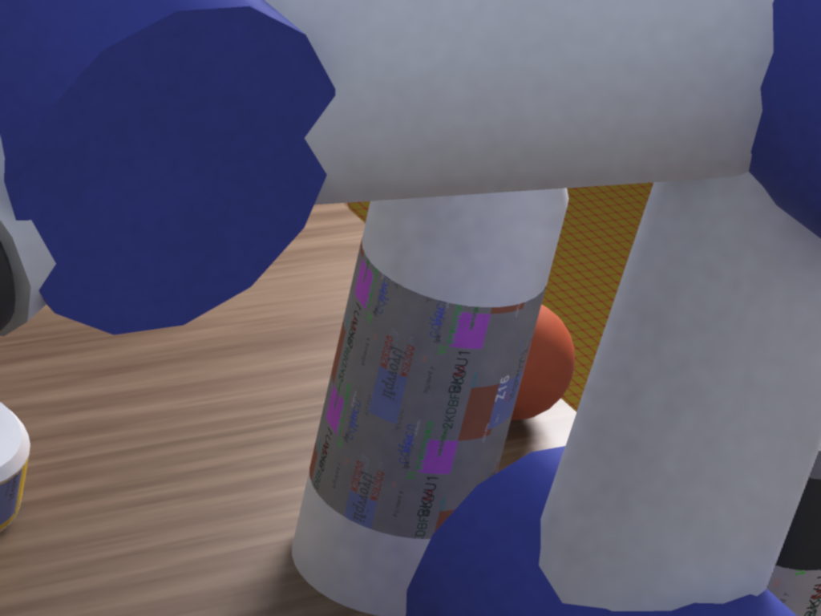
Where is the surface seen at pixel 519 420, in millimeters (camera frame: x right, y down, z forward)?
(51, 53, 1351)

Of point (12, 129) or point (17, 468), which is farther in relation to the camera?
point (17, 468)

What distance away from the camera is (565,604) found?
3.230ft

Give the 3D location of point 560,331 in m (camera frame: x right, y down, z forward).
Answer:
(0.069, 0.011, 1.327)

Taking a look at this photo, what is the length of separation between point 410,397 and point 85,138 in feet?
1.201

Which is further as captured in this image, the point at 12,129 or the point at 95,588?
the point at 95,588

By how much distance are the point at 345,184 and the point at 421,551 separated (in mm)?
344

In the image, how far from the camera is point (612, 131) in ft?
2.851

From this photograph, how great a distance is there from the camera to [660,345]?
939 mm

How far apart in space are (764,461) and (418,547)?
0.257m

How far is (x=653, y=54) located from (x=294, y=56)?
0.371 feet

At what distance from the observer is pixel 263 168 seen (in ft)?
2.749

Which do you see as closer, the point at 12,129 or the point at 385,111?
the point at 12,129

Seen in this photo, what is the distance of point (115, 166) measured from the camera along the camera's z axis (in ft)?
2.644

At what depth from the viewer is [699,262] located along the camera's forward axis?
3.028 feet

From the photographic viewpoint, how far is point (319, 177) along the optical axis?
0.853 metres

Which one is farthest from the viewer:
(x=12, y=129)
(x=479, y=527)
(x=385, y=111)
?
(x=479, y=527)

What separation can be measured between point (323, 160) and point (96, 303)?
80 mm

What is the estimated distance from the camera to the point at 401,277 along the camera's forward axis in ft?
3.678

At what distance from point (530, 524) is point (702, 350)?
113 millimetres

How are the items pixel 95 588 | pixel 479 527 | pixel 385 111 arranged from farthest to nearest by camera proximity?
pixel 95 588 → pixel 479 527 → pixel 385 111

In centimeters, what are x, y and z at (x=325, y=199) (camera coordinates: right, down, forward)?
(-2.5, -3.3, 87.0)

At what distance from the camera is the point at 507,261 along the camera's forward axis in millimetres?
1113
